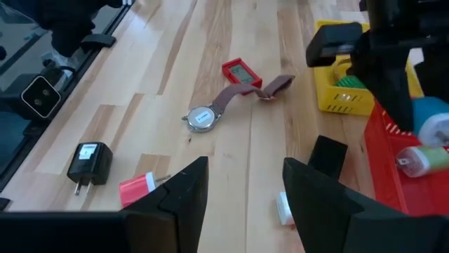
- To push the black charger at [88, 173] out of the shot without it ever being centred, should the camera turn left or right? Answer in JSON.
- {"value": "right"}
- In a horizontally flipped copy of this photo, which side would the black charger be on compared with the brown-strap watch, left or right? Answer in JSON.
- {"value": "right"}
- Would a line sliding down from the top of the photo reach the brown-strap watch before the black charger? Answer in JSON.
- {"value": "yes"}
